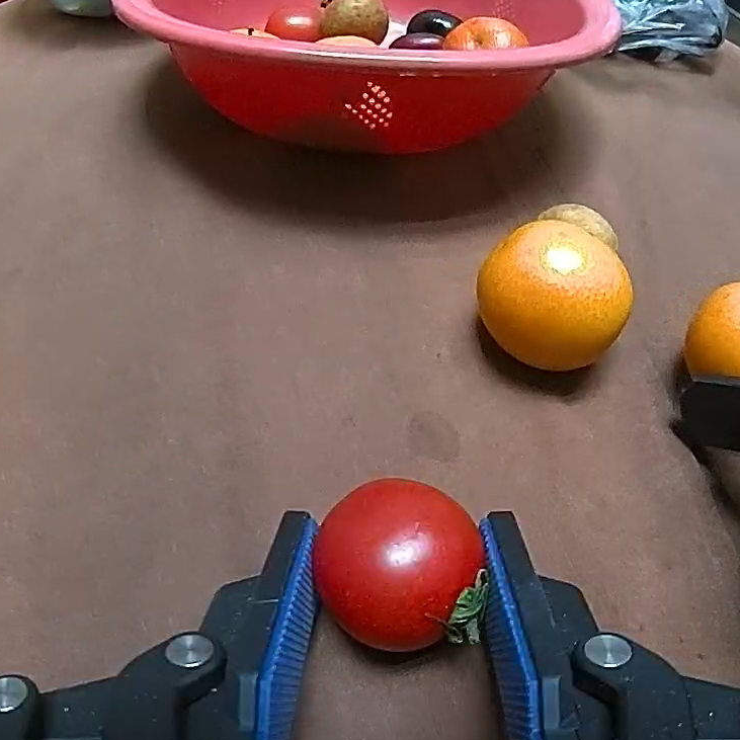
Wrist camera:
If the red tomato at (396,549) shifted slightly left in the frame, would the horizontal distance between the red tomato at (396,549) and the orange at (554,289) shrink?
[a] no
[b] yes
a
From the camera's view, the space between the red tomato at (396,549) and the orange at (554,289) lies on which side of the red tomato at (396,549), left or right?
[a] right
[b] left
a
Relative to the red tomato at (396,549), does the small brown fruit at (351,10) belong to the background or the foreground of the shot?
[a] the foreground
[b] the background
b
Which of the red tomato at (396,549) or the small brown fruit at (351,10) could the wrist camera touch with a shorter straight move?
[a] the small brown fruit
[b] the red tomato
b
In a top-to-bottom list of what's in the photo, would the small brown fruit at (351,10) be placed ahead of the orange at (554,289)?
[a] yes
[b] no
a
